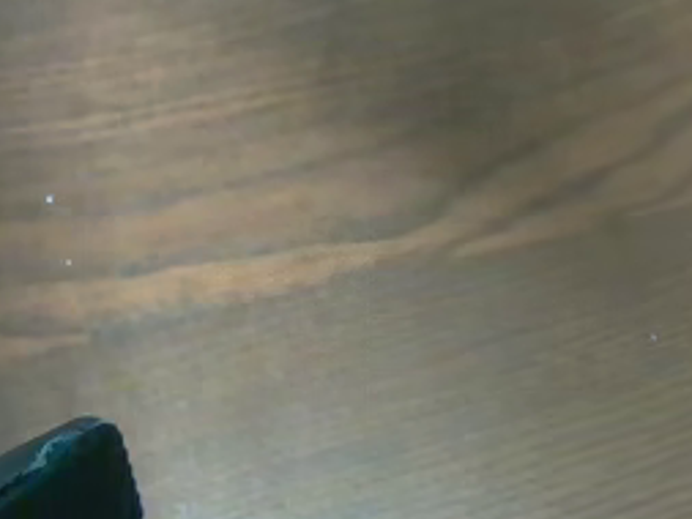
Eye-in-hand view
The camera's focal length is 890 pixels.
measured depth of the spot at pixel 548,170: 36.4 cm
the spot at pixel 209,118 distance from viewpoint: 37.4 cm
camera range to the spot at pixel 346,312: 35.6 cm
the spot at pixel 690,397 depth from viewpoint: 34.3 cm
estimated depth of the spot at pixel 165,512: 34.6 cm
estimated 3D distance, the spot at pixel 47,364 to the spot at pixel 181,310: 4.9 cm
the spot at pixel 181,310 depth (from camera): 36.0 cm
